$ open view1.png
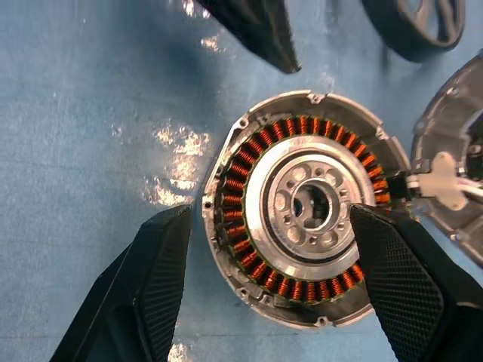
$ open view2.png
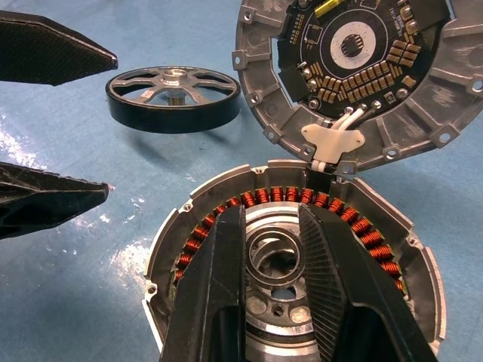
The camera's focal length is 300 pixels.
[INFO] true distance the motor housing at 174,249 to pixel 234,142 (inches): 3.6
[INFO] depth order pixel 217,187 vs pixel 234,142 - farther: pixel 234,142
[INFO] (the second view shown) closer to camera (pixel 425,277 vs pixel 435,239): pixel 425,277
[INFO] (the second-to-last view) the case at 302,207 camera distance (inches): 4.8
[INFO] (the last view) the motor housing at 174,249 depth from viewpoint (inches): 4.5
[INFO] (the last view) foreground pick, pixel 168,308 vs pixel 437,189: pixel 168,308
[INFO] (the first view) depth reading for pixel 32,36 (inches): 5.0
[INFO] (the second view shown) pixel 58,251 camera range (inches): 5.9
